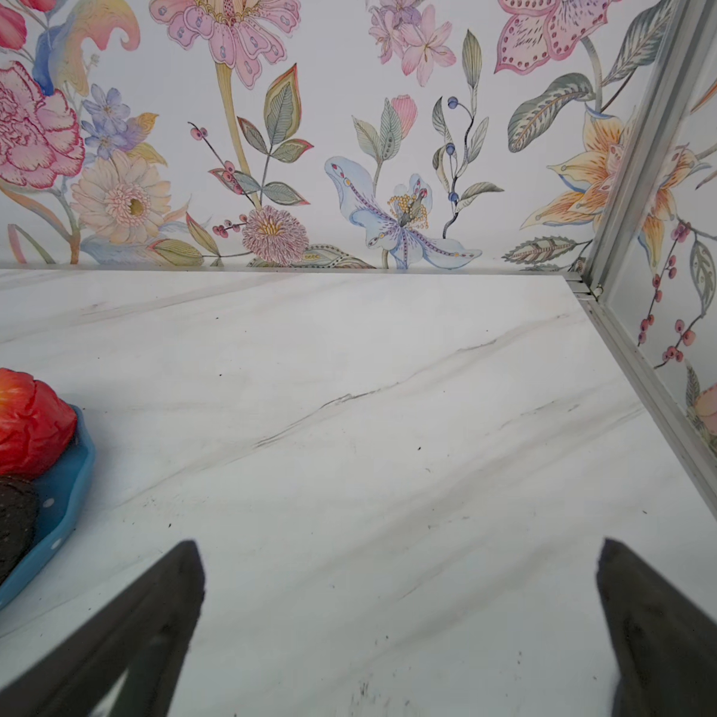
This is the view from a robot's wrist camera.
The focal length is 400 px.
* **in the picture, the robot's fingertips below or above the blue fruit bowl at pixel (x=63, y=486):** below
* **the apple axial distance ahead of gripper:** 14.7 cm
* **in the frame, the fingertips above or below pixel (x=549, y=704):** above
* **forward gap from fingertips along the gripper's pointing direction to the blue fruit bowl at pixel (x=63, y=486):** 15.3 cm
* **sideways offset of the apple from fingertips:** 26.0 cm left
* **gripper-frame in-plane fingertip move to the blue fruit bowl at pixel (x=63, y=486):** 24.6 cm left; 12.9 cm down
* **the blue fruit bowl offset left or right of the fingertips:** 24.6 cm left
